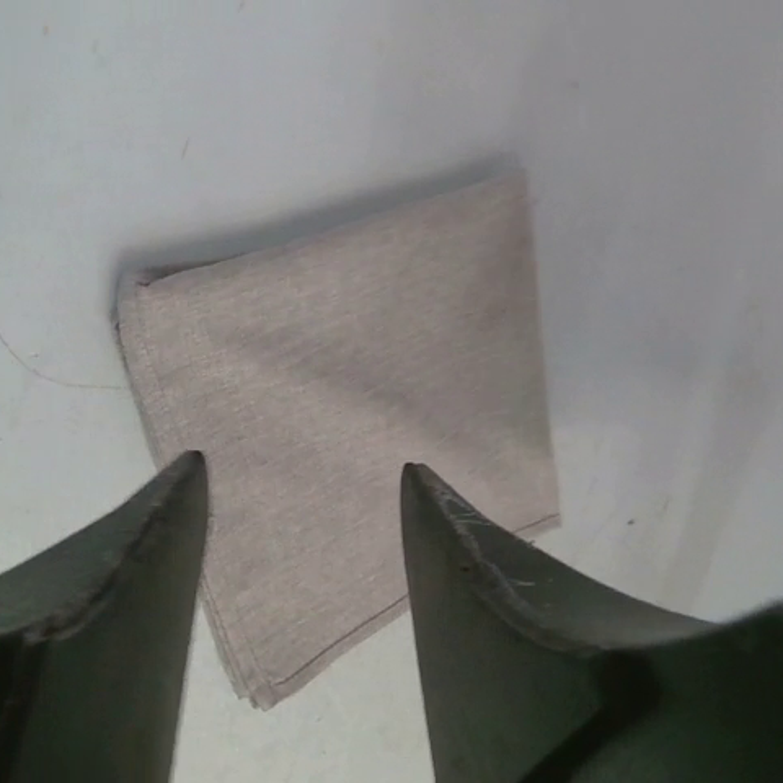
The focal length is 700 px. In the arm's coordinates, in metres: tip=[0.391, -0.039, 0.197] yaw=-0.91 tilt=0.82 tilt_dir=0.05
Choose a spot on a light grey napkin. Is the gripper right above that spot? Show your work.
Light grey napkin: at (331, 354)
Where the gripper would land: (79, 349)
Offset right in the image ≈ 0.131 m
Offset up in the image ≈ -0.016 m
Image right, in the arm's axes = (cos(yaw), sin(yaw)) = (cos(-0.91), sin(-0.91)) = (0.614, -0.790)
Image up, in the arm's axes = (-sin(yaw), cos(yaw)) = (0.790, 0.614)
Move = offset right · image right + offset up · image up = 0.131 · (0.614, -0.790) + (-0.016) · (0.790, 0.614) = (0.068, -0.113) m
Target = tip + move = (0.391, -0.039) + (0.068, -0.113) = (0.459, -0.152) m
Length of the move = √(0.068² + (-0.113)²) = 0.132 m
Lined up (within 0.02 m)? 0.132 ≥ 0.02, so no
